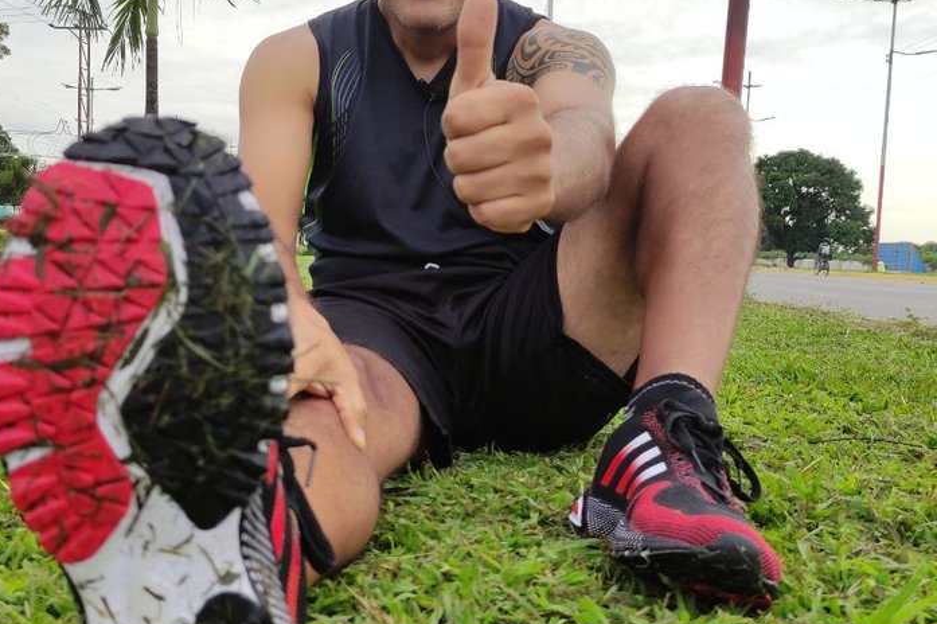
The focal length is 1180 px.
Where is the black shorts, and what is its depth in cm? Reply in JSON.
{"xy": [477, 351], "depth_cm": 152.6}
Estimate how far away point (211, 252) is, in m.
0.809
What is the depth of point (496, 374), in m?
1.526
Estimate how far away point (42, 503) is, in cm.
81.0
